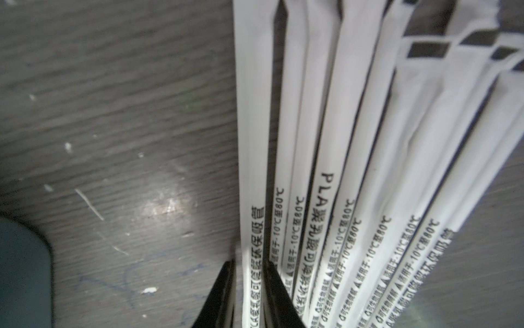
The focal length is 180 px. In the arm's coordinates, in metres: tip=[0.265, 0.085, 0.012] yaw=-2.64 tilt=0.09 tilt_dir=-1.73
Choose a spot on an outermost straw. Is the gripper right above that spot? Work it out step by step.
Outermost straw: pixel (252, 170)
Spot straight below the gripper: (255, 268)
Error right in the picture ≈ -0.001 m
Error up in the picture ≈ 0.052 m
Picture right, in the arm's axes = (cos(yaw), sin(yaw)) = (cos(-2.64), sin(-2.64)) = (-0.877, -0.481)
Picture up, in the arm's axes = (-sin(yaw), cos(yaw)) = (0.481, -0.877)
Move = error right × picture right + error up × picture up = -0.001 × (-0.877, -0.481) + 0.052 × (0.481, -0.877) = (0.026, -0.045) m
New position = tip + move = (0.265, 0.085) + (0.026, -0.045) = (0.291, 0.040) m
Length of the move = √(0.026² + (-0.045)²) = 0.052 m
Lined up (within 0.02 m)? 0.052 ≥ 0.02, so no
